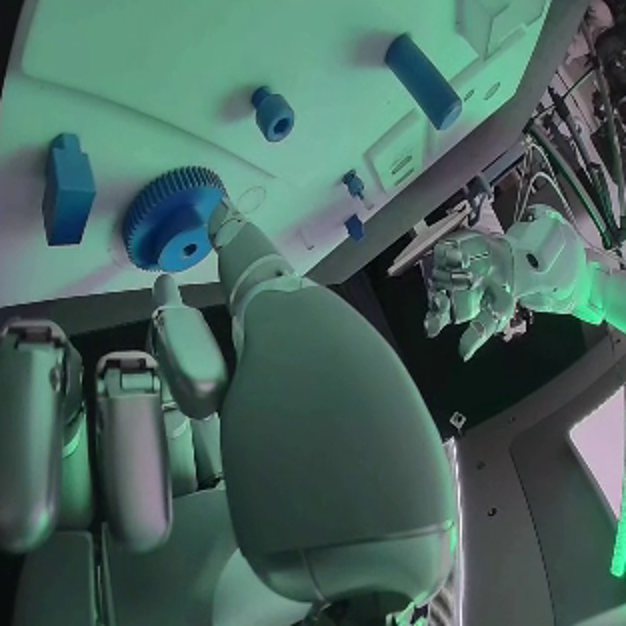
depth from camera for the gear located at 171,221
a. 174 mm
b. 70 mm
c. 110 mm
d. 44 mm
c.
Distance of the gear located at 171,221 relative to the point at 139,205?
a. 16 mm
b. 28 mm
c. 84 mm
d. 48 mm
a.
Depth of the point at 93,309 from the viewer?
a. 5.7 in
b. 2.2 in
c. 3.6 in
a.
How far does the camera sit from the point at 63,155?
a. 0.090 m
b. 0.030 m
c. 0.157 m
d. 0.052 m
d.
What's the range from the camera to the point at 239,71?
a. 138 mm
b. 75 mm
b.
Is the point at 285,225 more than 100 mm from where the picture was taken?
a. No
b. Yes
b.
